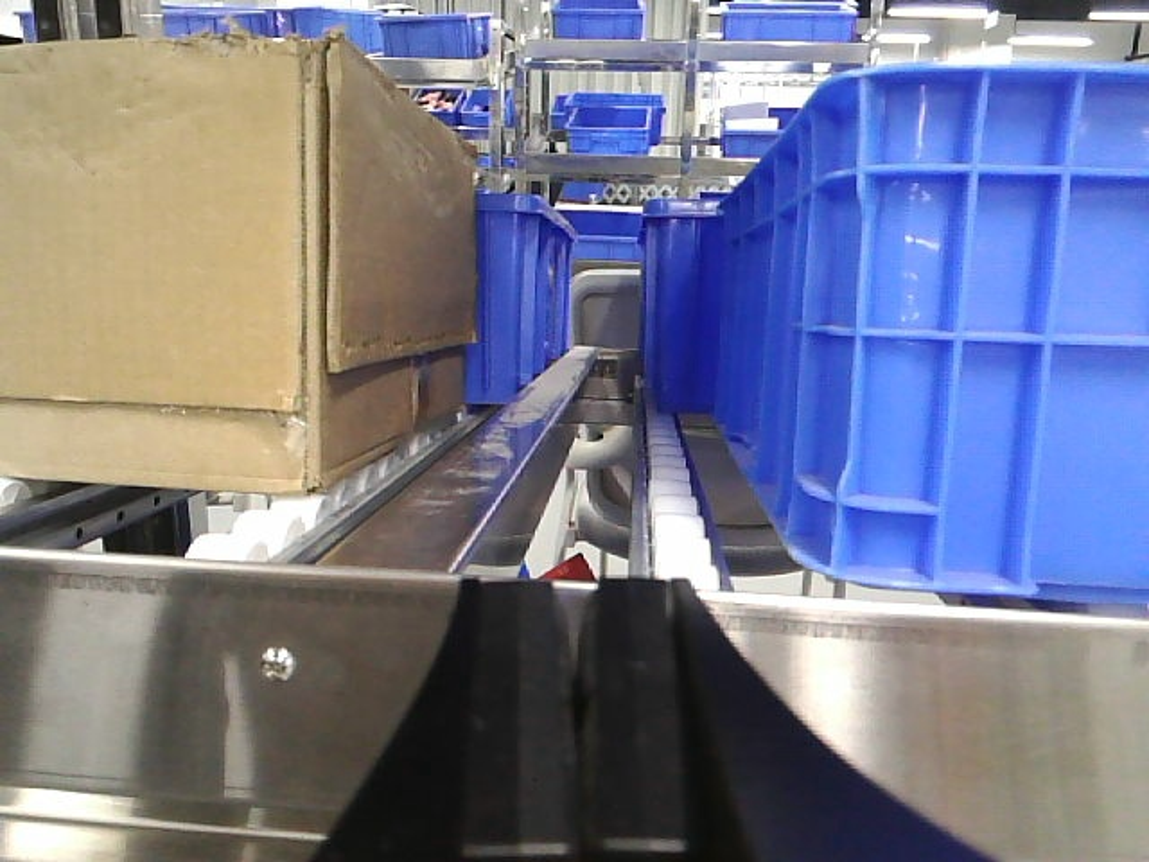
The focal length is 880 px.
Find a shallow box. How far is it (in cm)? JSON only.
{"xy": [160, 444], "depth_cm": 39.7}
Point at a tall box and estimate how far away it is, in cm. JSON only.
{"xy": [160, 216], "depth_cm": 38.3}
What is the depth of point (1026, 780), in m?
0.22
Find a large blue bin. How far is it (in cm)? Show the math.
Position in the image: (952, 325)
Edges: (934, 67), (934, 589)
Apparent size = 589 - 67 = 522 px
Actual size ≈ 16.3 cm
Distance = focal length × actual size / apparent size = 880 × 16.3 / 522 = 27.5 cm
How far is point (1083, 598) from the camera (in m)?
0.28
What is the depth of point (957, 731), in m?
0.22
